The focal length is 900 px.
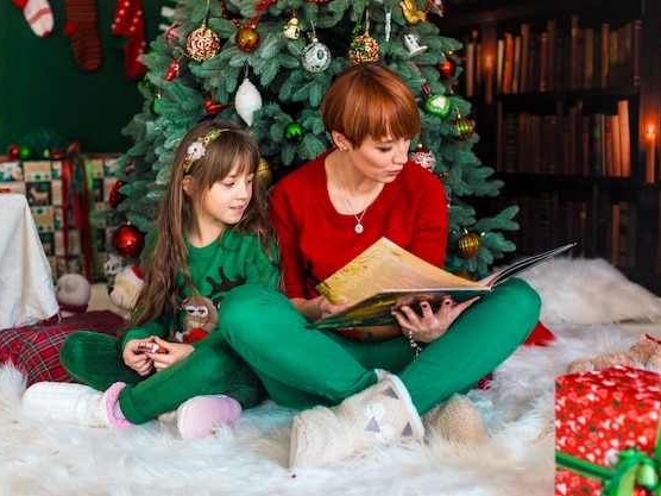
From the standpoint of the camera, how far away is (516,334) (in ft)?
5.44

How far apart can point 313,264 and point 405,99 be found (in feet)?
1.33

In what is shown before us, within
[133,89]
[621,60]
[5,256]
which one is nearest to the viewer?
[5,256]

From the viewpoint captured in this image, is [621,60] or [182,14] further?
[621,60]

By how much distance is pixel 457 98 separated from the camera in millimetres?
2588

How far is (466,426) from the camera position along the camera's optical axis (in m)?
1.60

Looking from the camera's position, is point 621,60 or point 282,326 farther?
point 621,60

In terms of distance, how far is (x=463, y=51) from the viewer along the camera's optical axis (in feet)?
13.3

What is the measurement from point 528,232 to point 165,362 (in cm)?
232

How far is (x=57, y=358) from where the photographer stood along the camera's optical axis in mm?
2095

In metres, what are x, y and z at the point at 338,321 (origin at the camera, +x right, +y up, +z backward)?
(0.01, -0.13, -1.60)

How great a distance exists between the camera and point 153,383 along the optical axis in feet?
5.66

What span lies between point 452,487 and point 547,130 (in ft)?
8.06

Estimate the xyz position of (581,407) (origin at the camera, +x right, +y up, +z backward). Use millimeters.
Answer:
(338, -214, -1220)

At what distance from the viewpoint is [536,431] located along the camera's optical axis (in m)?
1.66

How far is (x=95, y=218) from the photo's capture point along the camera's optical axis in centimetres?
331

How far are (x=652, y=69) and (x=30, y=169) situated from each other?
7.87 feet

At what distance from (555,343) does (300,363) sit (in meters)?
1.07

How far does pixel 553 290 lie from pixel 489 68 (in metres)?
1.38

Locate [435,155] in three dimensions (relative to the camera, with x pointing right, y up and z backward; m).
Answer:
(0.30, 0.26, -2.55)

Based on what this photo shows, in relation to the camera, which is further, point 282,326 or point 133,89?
point 133,89

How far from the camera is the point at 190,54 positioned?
8.07 feet

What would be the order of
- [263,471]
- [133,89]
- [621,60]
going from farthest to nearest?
[133,89] → [621,60] → [263,471]
